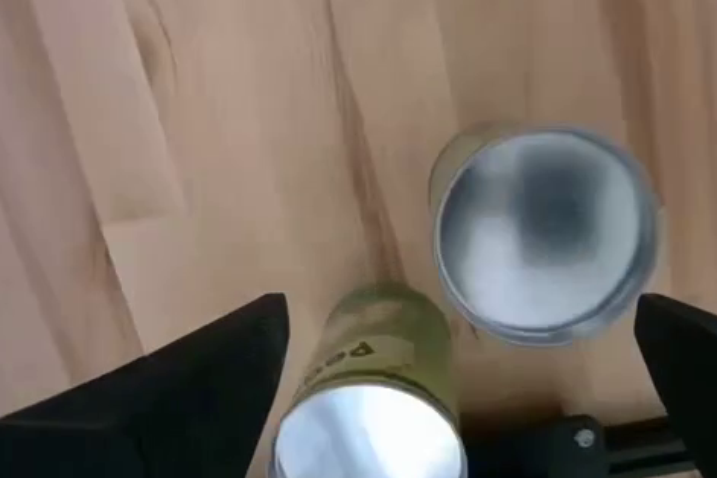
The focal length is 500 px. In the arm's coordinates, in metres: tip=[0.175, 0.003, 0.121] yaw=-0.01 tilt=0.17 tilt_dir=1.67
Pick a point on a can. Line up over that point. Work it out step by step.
Can: at (542, 200)
Going straight down, the gripper lands at: (463, 273)
Gap right in the image ≈ 0.021 m
Gap up in the image ≈ 0.020 m
Image right, in the arm's axes = (cos(yaw), sin(yaw)) = (cos(-0.01), sin(-0.01)) = (1.000, -0.010)
Image up, in the arm's axes = (-sin(yaw), cos(yaw)) = (0.010, 1.000)
Move = gap right * image right + gap up * image up = 0.021 * (1.000, -0.010) + 0.020 * (0.010, 1.000) = (0.021, 0.020) m
New position = tip + move = (0.175, 0.003) + (0.021, 0.020) = (0.196, 0.023) m
Length of the move = sqrt(0.021^2 + 0.020^2) = 0.029 m
Lined up before the move (within 0.02 m)? 0.029 >= 0.02, so no
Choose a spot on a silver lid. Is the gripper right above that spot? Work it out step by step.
Silver lid: at (367, 443)
Going straight down, the gripper lands at: (463, 273)
Gap right in the image ≈ -0.028 m
Gap up in the image ≈ -0.058 m
Image right, in the arm's axes = (cos(yaw), sin(yaw)) = (cos(-0.01), sin(-0.01)) = (1.000, -0.010)
Image up, in the arm's axes = (-sin(yaw), cos(yaw)) = (0.010, 1.000)
Move = gap right * image right + gap up * image up = -0.028 * (1.000, -0.010) + (-0.058) * (0.010, 1.000) = (-0.029, -0.058) m
New position = tip + move = (0.175, 0.003) + (-0.029, -0.058) = (0.146, -0.055) m
Length of the move = sqrt((-0.029)^2 + (-0.058)^2) = 0.065 m
Lined up (within 0.02 m)? 0.065 >= 0.02, so no
